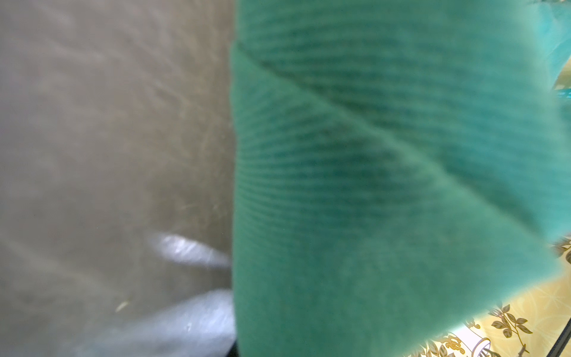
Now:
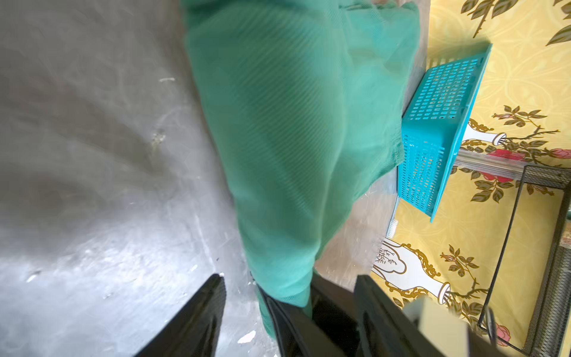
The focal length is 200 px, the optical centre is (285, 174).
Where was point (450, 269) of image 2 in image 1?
[493, 324]
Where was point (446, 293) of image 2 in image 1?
[483, 350]
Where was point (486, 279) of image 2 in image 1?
[540, 349]
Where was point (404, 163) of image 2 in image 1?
hidden
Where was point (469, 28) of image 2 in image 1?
out of view
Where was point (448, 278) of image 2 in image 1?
[489, 334]
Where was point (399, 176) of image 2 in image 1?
hidden
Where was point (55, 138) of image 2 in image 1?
[194, 128]
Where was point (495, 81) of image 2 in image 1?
out of view
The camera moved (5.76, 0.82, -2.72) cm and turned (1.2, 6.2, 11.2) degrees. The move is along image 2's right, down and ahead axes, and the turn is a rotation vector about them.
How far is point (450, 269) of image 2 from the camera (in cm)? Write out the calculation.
Same point in image 1: (493, 324)
Lens distortion: small, but non-square pixels can throw off triangulation
Depth: about 65.1 cm
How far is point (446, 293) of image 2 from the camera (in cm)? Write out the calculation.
Same point in image 1: (483, 350)
Lens distortion: small, but non-square pixels can throw off triangulation
Depth: about 63.5 cm
